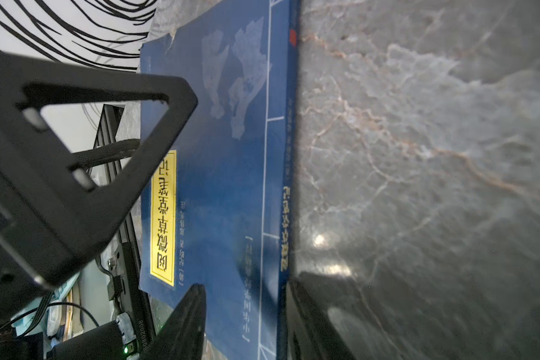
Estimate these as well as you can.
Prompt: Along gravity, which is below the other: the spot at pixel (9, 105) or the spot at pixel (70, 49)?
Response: The spot at pixel (70, 49)

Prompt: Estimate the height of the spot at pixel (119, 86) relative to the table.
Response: 61 millimetres

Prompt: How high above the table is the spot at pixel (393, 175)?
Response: 0 millimetres

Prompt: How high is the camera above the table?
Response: 86 millimetres

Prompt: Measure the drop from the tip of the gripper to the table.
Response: 17 millimetres

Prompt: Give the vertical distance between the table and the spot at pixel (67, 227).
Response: 79 millimetres

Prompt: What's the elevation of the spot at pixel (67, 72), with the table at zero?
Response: 78 millimetres

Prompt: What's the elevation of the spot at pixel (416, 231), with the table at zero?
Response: 0 millimetres

